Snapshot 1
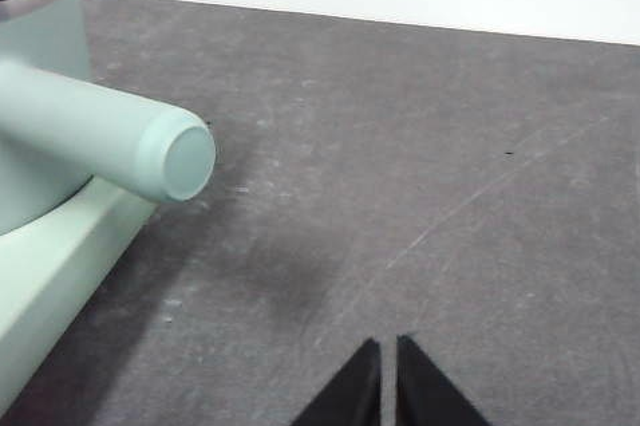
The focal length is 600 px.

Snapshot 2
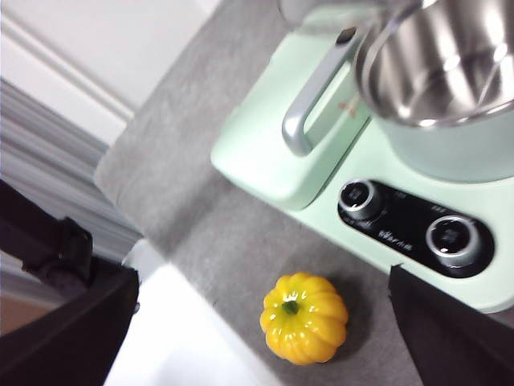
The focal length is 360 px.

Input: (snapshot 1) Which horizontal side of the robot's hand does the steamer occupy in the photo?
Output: left
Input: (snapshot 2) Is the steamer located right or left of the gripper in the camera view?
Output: right
